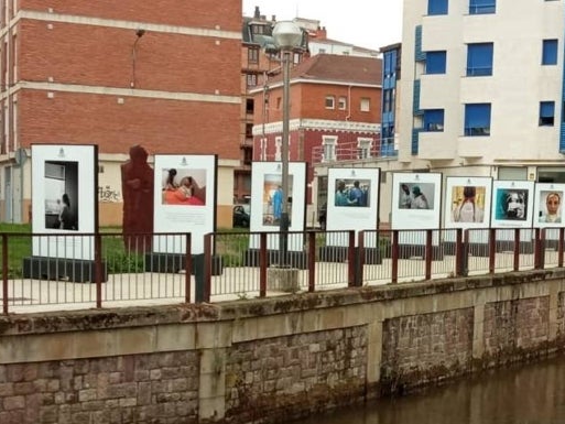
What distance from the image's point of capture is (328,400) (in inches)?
511

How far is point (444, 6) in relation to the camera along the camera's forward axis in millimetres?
43157

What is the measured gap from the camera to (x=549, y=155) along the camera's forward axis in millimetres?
39337

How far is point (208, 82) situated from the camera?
1603 inches

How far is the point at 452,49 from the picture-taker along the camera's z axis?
43.0m

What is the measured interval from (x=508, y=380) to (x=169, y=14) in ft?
93.1

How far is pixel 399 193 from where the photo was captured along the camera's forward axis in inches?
828

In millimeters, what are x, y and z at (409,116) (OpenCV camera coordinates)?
(7398, -5597, 46782)

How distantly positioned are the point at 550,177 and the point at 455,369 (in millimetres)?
26043

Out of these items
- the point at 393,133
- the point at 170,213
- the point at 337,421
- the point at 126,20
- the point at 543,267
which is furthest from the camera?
the point at 393,133

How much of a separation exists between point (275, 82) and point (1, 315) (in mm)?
67383

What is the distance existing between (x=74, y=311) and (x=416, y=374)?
7193 mm

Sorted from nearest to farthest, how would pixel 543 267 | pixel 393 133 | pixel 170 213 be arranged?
pixel 170 213
pixel 543 267
pixel 393 133

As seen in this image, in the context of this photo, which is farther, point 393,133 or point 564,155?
point 393,133

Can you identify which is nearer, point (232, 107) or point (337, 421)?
point (337, 421)

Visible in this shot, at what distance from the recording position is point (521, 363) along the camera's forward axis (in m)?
17.9

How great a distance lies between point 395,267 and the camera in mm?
14808

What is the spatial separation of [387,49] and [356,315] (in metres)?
54.1

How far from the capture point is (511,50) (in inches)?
1581

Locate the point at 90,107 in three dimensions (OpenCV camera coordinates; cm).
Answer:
(-897, -490, 3784)

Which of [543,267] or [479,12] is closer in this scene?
[543,267]

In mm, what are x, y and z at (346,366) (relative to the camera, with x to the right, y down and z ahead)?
(1063, 2566, 13354)

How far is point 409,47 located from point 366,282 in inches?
1423
